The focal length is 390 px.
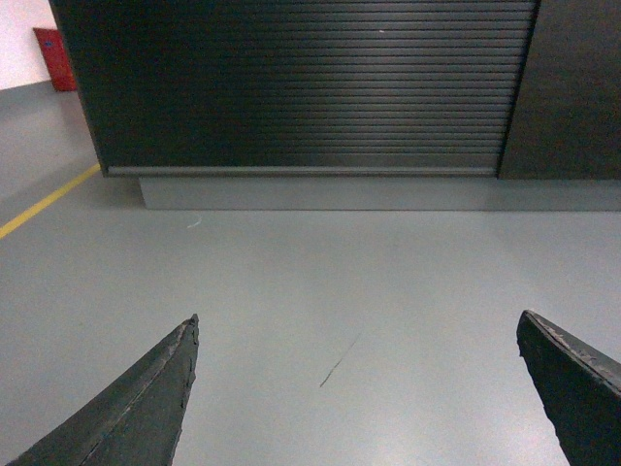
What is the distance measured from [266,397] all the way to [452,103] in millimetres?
1020

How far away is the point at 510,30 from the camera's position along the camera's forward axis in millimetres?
1085

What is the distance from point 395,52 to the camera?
1.113 metres

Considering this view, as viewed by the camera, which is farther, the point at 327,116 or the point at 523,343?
the point at 327,116

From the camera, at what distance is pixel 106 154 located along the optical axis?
1.299 m

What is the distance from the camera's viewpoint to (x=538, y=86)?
117.9 centimetres

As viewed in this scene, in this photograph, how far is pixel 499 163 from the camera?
51.10 inches

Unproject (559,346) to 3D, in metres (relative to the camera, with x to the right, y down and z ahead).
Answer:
(0.051, 0.022, 0.082)

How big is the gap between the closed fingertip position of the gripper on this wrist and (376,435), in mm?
690

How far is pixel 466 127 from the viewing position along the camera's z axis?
1.250 metres

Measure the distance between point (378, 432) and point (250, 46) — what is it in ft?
3.524

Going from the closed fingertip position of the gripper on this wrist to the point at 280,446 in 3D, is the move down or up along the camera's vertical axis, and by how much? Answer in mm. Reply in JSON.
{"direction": "down", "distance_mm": 341}

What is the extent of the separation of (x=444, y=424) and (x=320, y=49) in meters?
0.999

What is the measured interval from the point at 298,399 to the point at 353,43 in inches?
37.45

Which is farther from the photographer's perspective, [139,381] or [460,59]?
[460,59]

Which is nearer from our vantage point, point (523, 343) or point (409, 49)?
point (523, 343)

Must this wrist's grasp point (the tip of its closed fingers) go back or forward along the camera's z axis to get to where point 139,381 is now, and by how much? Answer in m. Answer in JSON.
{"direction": "back", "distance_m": 0.025}

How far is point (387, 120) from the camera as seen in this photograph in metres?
1.240

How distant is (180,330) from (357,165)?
4.124ft

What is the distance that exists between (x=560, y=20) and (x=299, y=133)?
77.9 cm

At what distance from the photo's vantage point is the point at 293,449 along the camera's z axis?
68.1cm

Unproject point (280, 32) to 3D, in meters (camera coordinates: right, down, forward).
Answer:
(-0.108, -0.610, 1.134)

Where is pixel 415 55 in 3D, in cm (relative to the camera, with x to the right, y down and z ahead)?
(28.0, -53.1, 111.3)

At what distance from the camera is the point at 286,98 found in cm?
122.0

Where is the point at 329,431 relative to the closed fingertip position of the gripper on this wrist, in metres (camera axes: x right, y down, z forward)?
(0.012, 0.326, 0.609)
